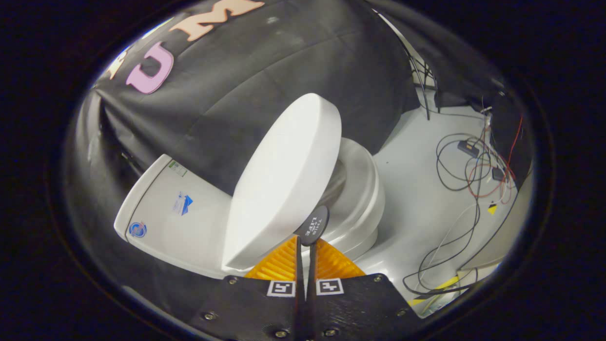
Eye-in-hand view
- the point at (x=356, y=168) depth: 0.269 m
- pixel of the white toilet tank: (x=169, y=210)
- the pale floor observed depth: 0.519 m
